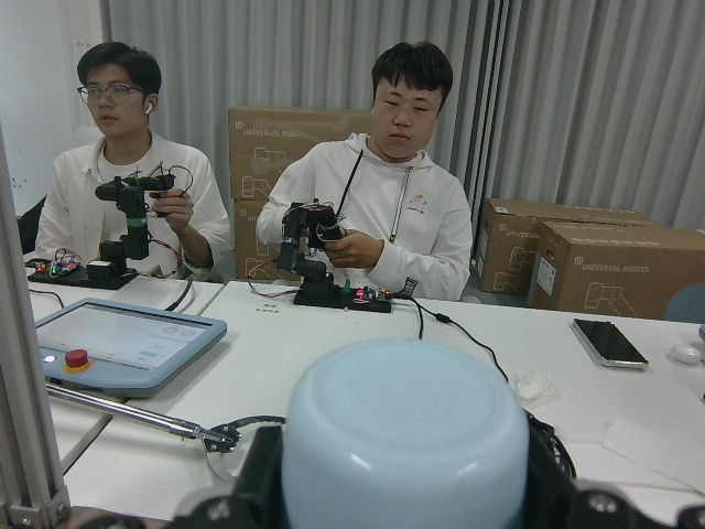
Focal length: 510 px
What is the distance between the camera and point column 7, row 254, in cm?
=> Approximately 34.3 cm.
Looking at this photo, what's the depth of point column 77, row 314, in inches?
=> Approximately 34.8 in.
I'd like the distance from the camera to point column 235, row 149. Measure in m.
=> Approximately 2.762 m.
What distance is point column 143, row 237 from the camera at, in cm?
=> Approximately 107.4 cm.
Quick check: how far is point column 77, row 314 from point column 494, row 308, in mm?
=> Approximately 794 mm.
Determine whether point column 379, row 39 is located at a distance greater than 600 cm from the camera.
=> No.
